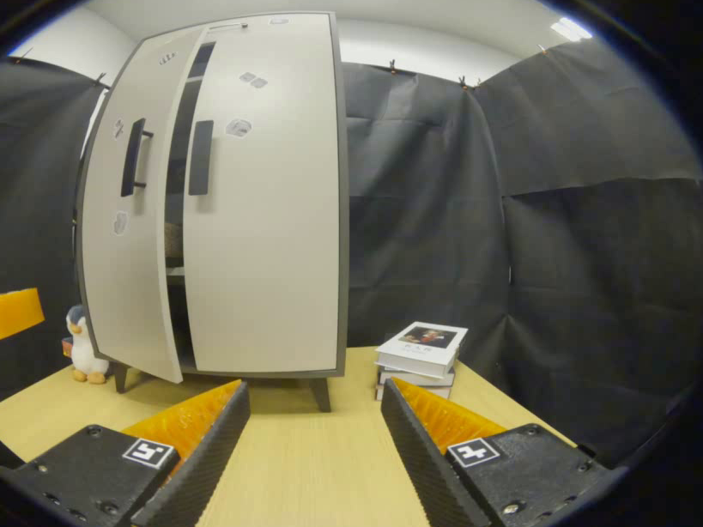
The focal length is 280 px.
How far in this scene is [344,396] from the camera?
544 mm

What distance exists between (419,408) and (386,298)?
2.933 ft

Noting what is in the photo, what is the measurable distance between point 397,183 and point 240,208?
71.3 cm

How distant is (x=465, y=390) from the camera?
0.58 m

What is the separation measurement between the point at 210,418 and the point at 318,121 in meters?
0.47

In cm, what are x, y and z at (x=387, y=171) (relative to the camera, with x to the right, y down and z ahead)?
(14.0, -38.0, 95.0)

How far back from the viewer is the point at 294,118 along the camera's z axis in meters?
0.39

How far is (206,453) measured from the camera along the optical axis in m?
0.07

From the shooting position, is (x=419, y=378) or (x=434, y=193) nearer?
(x=419, y=378)

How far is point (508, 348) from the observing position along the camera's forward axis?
3.460 ft

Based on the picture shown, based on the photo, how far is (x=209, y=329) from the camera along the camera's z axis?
386mm

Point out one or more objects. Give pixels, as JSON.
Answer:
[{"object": "wooden tabletop", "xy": [309, 486]}]

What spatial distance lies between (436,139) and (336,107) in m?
0.73

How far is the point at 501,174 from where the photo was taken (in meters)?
0.98

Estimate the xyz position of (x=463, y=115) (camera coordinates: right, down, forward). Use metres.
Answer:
(0.534, -0.753, 0.995)

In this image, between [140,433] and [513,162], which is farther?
[513,162]

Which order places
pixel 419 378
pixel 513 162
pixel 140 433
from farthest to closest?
pixel 513 162 > pixel 419 378 > pixel 140 433

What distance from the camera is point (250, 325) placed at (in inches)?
16.02
